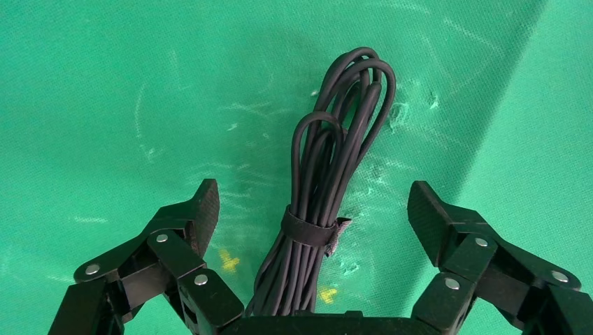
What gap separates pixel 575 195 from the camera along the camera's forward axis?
0.203 metres

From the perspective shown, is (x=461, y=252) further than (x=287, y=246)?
No

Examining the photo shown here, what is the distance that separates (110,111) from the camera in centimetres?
18.9

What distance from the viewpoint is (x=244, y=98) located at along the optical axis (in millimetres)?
188

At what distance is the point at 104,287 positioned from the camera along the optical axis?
3.37 inches

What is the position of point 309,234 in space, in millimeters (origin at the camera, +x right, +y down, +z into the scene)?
(7, 36, 170)

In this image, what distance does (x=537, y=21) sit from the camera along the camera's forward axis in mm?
181

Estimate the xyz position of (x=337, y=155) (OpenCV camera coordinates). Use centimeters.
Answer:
(2.1, -0.8, 16.1)

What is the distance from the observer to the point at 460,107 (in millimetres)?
191

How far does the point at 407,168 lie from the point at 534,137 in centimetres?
8.4

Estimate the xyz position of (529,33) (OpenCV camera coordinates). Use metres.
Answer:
(0.140, -0.084, 0.183)

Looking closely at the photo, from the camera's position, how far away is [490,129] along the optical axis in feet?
0.635

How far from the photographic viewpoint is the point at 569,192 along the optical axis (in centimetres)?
20.2

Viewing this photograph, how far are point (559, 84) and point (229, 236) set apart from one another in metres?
0.233

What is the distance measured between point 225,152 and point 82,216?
0.107 metres

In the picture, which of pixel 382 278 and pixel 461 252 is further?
pixel 382 278

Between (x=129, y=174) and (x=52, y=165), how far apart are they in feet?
0.163

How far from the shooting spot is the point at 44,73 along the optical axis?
18.4cm

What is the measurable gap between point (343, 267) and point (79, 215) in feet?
0.597

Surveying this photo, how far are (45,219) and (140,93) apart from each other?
0.110 m

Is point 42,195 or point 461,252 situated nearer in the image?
point 461,252
